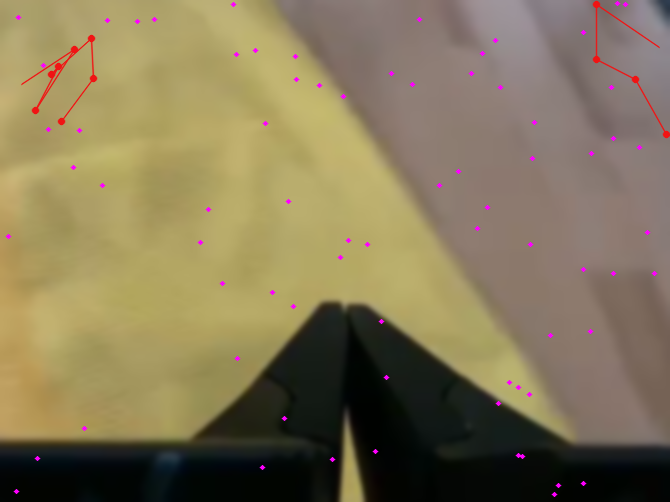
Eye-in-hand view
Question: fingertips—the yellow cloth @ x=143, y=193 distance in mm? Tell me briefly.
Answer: roughly 112 millimetres

